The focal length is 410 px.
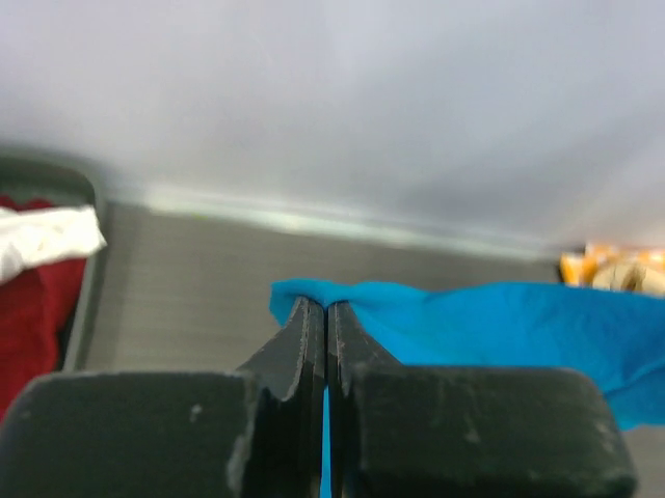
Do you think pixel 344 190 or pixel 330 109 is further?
pixel 344 190

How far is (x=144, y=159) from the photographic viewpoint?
0.494 m

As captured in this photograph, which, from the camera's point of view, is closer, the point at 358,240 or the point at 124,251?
the point at 124,251

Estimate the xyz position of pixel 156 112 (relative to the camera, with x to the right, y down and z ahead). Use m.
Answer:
(-0.183, -0.144, 0.419)

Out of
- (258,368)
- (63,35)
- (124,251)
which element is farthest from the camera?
(124,251)

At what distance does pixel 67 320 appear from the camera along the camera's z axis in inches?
16.77

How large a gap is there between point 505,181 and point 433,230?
142 mm

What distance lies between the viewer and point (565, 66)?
34.4cm

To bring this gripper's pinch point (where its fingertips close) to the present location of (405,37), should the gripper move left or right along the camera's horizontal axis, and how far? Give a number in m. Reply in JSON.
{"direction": "right", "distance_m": 0.062}

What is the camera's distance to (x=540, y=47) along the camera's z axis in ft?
1.078

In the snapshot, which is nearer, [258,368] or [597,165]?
[258,368]

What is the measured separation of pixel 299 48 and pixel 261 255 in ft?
0.944

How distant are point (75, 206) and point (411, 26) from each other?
1.427 ft

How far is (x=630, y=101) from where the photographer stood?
37.6 cm

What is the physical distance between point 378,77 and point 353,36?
0.047 m

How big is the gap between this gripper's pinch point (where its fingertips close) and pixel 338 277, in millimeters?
418

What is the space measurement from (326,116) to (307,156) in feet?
0.233

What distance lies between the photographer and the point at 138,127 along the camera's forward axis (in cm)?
44.0

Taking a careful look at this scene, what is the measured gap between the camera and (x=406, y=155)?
0.465 m

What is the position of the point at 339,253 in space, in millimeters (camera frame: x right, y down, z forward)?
(8, 3, 581)

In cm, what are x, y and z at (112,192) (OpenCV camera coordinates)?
(-29.9, -8.0, 54.8)

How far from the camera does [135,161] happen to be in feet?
1.641

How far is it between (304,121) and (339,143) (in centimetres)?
4.9

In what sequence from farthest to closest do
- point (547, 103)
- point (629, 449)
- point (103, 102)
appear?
point (629, 449) > point (103, 102) > point (547, 103)

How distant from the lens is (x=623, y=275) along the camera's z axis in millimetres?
635

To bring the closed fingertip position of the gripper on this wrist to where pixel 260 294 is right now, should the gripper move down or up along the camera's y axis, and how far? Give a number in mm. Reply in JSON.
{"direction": "down", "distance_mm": 38}

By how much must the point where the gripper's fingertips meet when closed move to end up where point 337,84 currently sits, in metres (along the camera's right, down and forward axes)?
(0.007, -0.172, 0.225)
